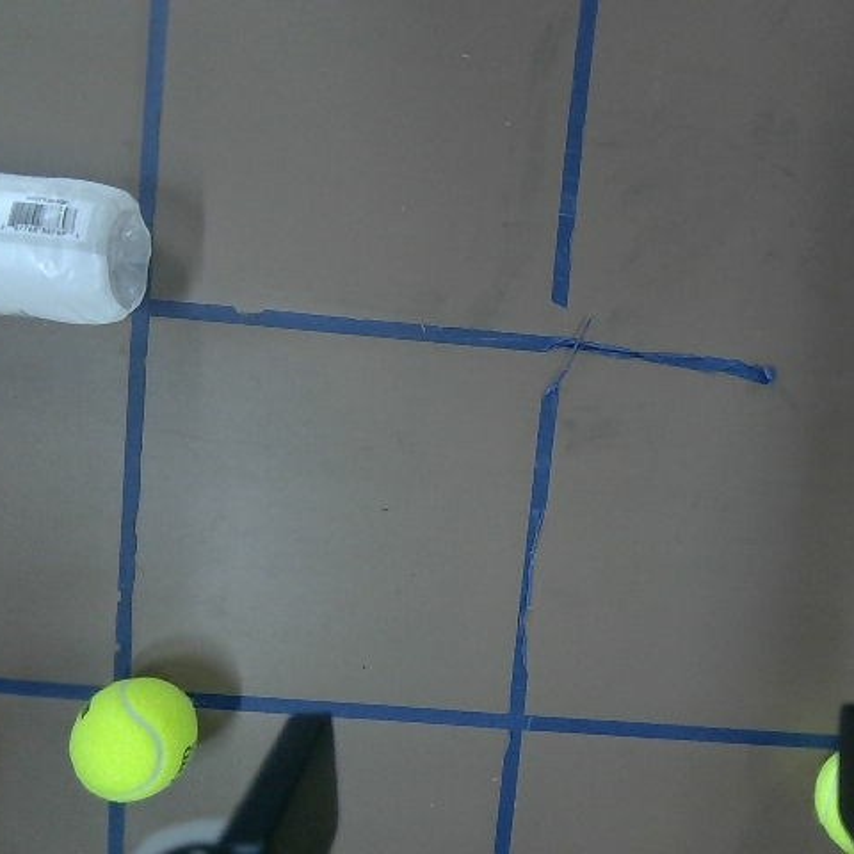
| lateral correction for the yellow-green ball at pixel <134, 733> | Left |
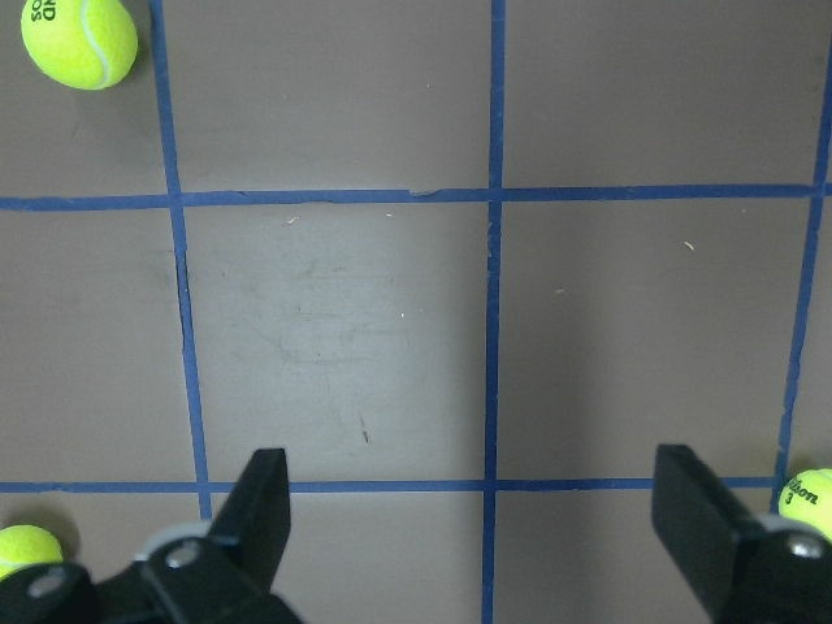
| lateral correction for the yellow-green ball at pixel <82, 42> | Left |
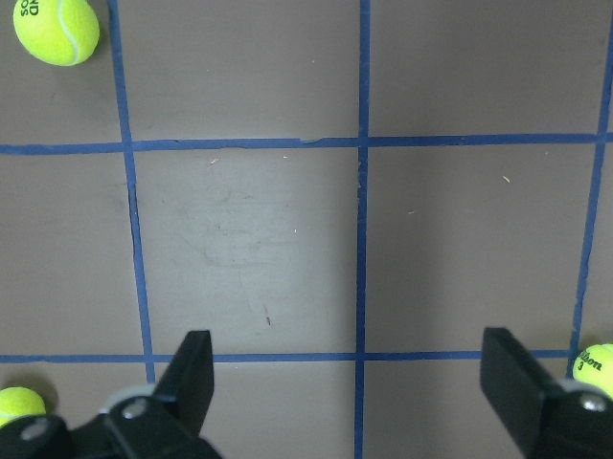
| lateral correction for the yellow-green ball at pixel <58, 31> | Left |
